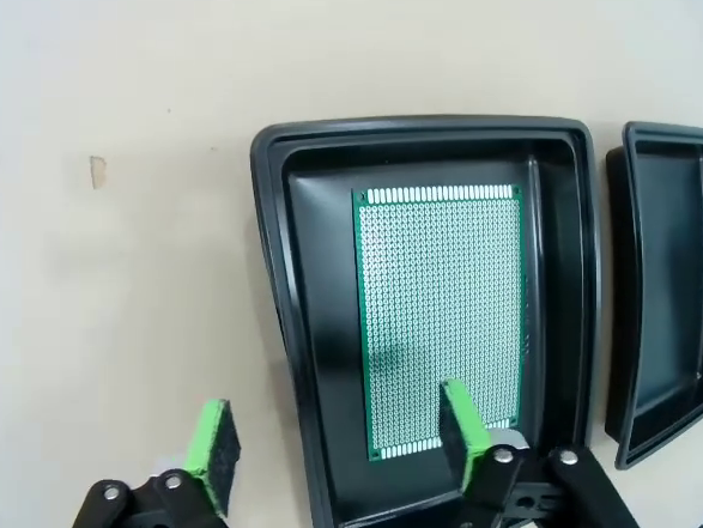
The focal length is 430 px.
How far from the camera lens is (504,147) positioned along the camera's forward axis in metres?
0.168

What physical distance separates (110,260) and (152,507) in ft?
0.321

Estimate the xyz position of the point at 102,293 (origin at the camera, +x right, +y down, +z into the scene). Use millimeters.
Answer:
(-96, 11, 149)

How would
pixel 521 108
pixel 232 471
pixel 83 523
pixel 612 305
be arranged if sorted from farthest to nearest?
pixel 612 305 → pixel 521 108 → pixel 232 471 → pixel 83 523

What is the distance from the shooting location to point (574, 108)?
0.195m

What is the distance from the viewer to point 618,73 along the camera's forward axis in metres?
0.203

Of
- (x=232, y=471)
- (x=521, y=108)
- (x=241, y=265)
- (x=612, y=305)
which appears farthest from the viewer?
(x=612, y=305)

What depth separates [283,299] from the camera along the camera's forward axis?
0.133 metres

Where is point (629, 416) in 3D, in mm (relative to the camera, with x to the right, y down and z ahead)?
(149, 80, 189)

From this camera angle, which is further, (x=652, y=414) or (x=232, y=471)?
(x=652, y=414)

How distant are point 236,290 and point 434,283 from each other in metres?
0.081

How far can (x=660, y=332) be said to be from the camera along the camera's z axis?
22.6cm

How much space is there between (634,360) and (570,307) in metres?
0.053

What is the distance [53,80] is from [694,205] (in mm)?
364

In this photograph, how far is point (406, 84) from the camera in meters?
0.172

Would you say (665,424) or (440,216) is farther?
(665,424)

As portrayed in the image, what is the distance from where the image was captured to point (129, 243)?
0.150 meters

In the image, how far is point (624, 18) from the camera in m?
0.203

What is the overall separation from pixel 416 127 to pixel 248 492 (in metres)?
0.165

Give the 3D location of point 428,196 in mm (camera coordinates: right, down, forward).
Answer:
(32, -28, 177)

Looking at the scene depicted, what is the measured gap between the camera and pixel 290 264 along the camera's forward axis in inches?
5.34

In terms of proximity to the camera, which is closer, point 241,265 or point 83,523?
point 83,523

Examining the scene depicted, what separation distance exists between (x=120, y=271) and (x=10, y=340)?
0.062 meters
